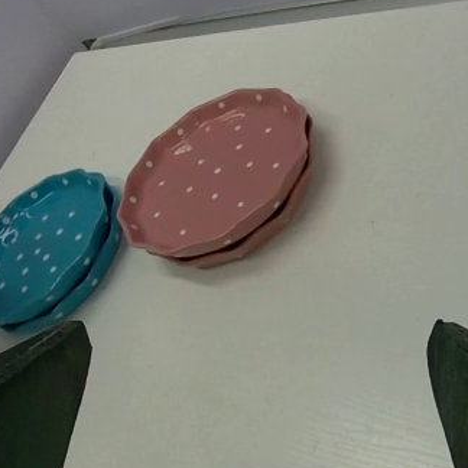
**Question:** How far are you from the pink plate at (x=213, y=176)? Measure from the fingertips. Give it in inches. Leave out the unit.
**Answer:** 15.1

